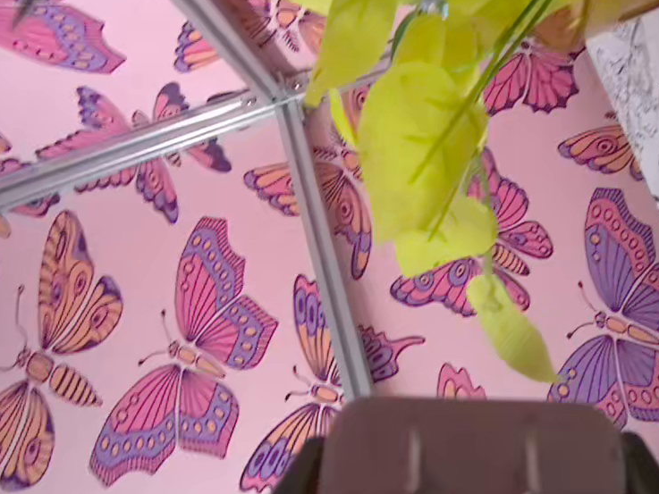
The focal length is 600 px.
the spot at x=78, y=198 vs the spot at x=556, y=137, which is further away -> The spot at x=78, y=198.
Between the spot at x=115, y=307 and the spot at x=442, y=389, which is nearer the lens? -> The spot at x=442, y=389.
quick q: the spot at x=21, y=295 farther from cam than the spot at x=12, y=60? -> Yes.
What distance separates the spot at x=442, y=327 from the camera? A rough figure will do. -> 0.76 metres.
